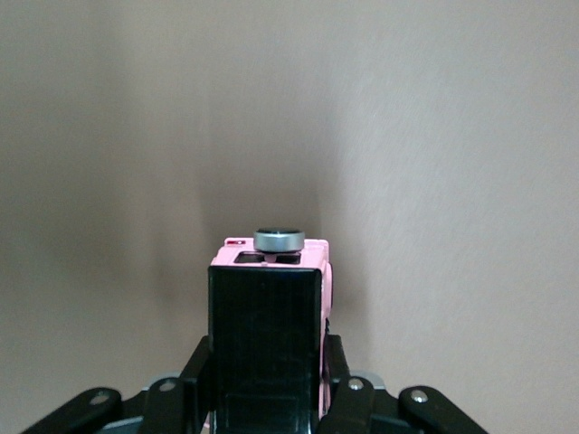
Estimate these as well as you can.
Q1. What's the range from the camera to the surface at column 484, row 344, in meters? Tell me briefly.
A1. The surface at column 484, row 344 sits 0.189 m from the camera.

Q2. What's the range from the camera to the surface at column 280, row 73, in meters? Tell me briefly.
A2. The surface at column 280, row 73 sits 0.184 m from the camera.

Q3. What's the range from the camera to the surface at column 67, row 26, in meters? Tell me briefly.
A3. The surface at column 67, row 26 sits 0.190 m from the camera.

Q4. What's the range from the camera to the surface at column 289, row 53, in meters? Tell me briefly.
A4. The surface at column 289, row 53 sits 0.183 m from the camera.

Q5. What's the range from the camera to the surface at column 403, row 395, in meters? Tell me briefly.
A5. The surface at column 403, row 395 sits 0.107 m from the camera.

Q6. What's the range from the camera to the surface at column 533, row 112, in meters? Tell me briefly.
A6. The surface at column 533, row 112 sits 0.176 m from the camera.

